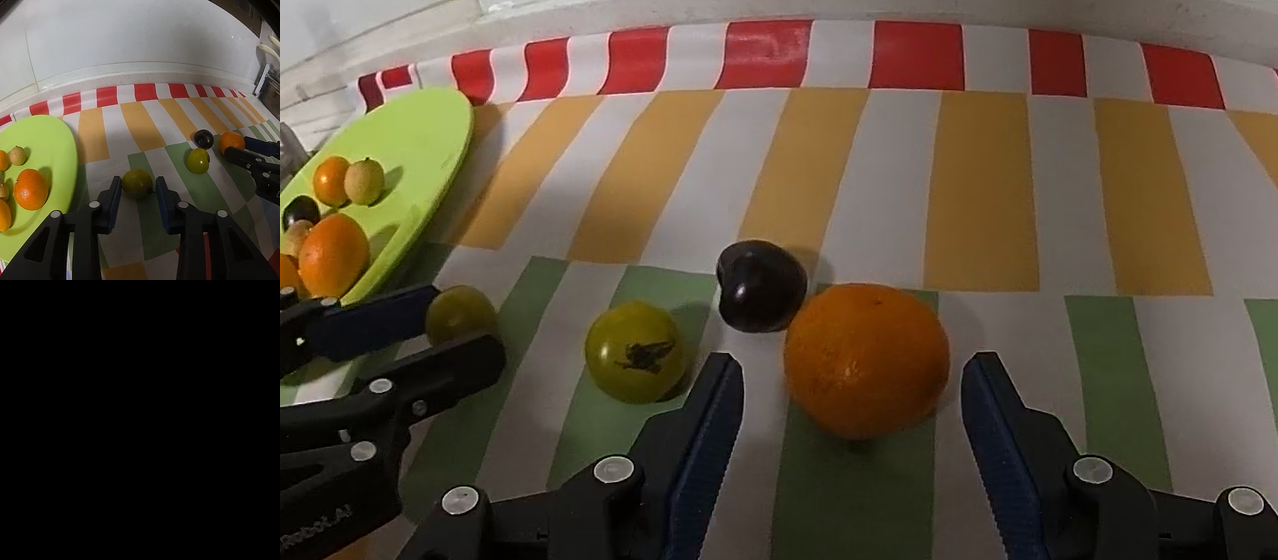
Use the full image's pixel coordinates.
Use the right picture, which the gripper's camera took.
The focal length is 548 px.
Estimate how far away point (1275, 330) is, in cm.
13.8
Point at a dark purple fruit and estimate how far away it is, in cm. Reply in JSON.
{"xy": [758, 296], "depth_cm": 14.6}
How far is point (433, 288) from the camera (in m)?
0.152
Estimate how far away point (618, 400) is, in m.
0.144
